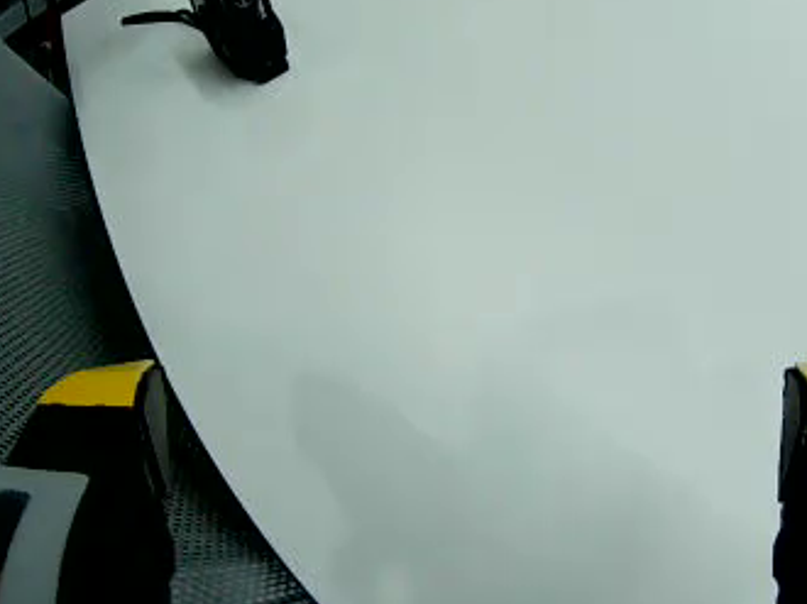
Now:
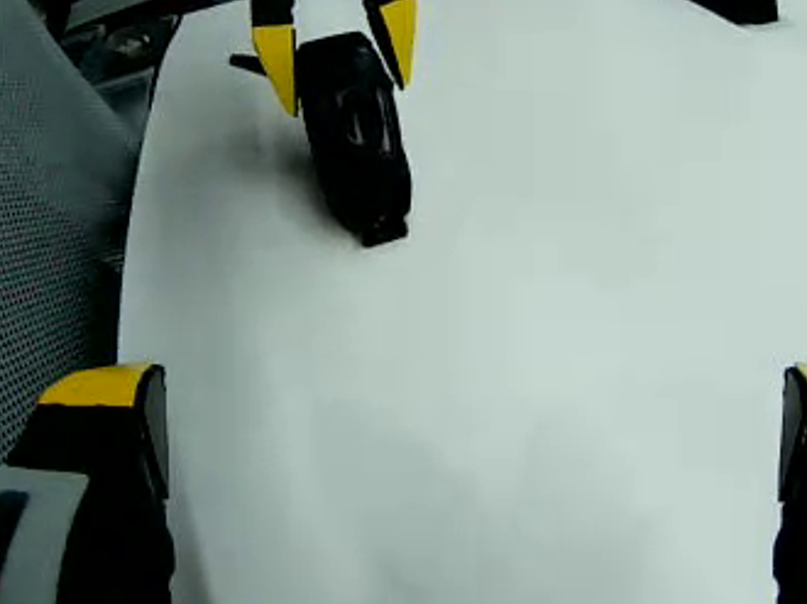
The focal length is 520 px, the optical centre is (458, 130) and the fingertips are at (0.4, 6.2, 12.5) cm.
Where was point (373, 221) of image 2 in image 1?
[260, 67]
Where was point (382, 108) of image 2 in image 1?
out of view
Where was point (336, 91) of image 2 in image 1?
out of view
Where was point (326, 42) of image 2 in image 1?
out of view
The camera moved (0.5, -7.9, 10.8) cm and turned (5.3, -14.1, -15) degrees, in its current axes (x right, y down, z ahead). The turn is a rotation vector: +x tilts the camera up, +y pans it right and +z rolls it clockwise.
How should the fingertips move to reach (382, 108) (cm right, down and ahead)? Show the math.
Same point in image 1: out of view, so can't triangulate
Depth: about 24.7 cm
Right of the camera = (x - centre x) * depth / focal length = (382 - 458) * 24.7 / 520 = -3.6 cm
Down from the camera = (y - centre y) * depth / focal length = (108 - 130) * 24.7 / 520 = -1.0 cm
From the fingertips = (right, down, depth) - fingertips = (-3.6, -1.0, 24.7) - (0.4, 6.2, 12.5) = (-4.0, -7.2, 12.2) cm
Between the fingers? no
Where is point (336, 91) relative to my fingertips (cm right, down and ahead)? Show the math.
Same point in image 1: out of view, so can't triangulate
Depth: about 24.0 cm
Right of the camera: about -5.8 cm
Down from the camera: about -1.8 cm
From the fingertips = (right, down, depth) - fingertips = (-5.8, -1.8, 24.0) - (0.4, 6.2, 12.5) = (-6.2, -8.0, 11.5) cm
Between the fingers? no
